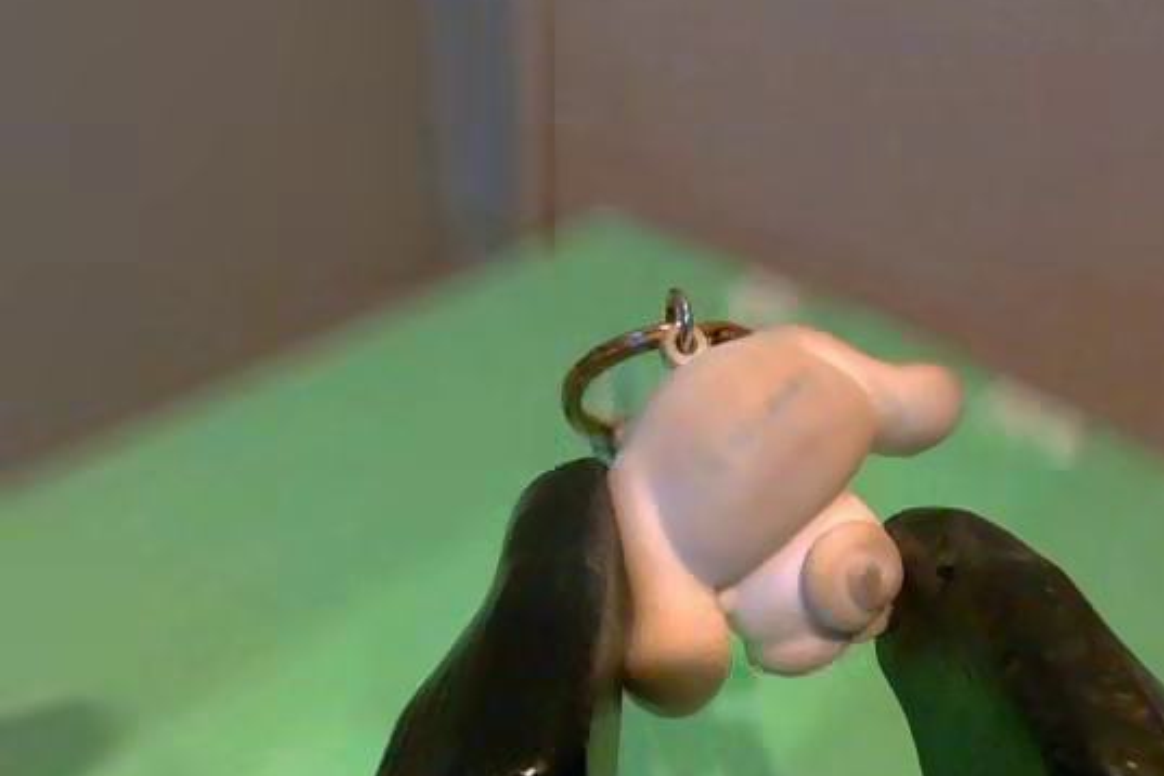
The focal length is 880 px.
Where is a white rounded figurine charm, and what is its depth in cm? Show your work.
Pixel: (748, 538)
Edges: (613, 487), (901, 566)
Size in pixels = √((901 − 613)² + (566 − 487)²) = 299 px
Actual size ≈ 3.0 cm
Distance = focal length × actual size / size in pixels = 880 × 3.0 / 299 = 8.8 cm
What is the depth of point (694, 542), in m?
0.086
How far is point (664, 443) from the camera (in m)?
0.087
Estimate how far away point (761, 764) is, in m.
0.270
